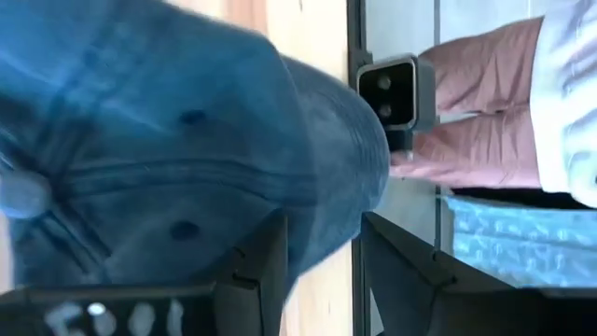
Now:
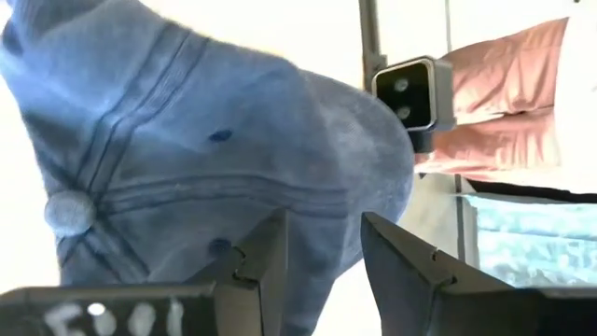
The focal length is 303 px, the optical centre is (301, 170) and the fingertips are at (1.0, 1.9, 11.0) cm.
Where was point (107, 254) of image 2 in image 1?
[67, 239]
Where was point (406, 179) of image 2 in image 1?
[380, 175]
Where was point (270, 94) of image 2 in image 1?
[245, 75]
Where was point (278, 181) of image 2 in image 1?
[251, 167]
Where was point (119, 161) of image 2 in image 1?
[81, 141]
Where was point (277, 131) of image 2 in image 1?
[251, 114]
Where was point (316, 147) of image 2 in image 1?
[291, 132]
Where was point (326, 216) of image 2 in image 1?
[295, 204]
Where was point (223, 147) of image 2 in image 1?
[194, 130]
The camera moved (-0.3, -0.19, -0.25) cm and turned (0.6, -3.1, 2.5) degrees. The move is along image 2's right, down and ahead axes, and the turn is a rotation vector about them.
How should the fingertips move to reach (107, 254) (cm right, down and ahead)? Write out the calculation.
In image 1: (67, 239)
Lens distortion: small, but there's too little parallax to triangulate reliably
Depth by eye ≈ 11.8 cm
Right of the camera = (x - centre x) × depth / focal length = (107 - 301) × 11.8 / 303 = -7.6 cm
Down from the camera = (y - centre y) × depth / focal length = (254 - 170) × 11.8 / 303 = 3.3 cm
Offset = (right, down, depth) - fingertips = (-7.6, 3.3, 11.8) - (1.0, 1.9, 11.0) = (-8.6, 1.4, 0.8) cm
If I closed now, would that point be between the fingertips? no
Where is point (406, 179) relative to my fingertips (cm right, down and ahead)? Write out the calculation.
In image 1: (380, 175)
Lens distortion: small
With the camera's turn undone = (380, 175) rotated by (-0.6, 3.1, -2.5) degrees = (398, 174)
Shift in x = 398 - 406 = -8 px, too small to triangulate
Depth by eye ≈ 17.7 cm
Right of the camera = (x - centre x) × depth / focal length = (406 - 301) × 17.7 / 303 = 6.1 cm
Down from the camera = (y - centre y) × depth / focal length = (179 - 170) × 17.7 / 303 = 0.5 cm
Offset = (right, down, depth) - fingertips = (6.1, 0.5, 17.7) - (1.0, 1.9, 11.0) = (5.1, -1.4, 6.7) cm
If I closed now, would that point be between the fingertips? no
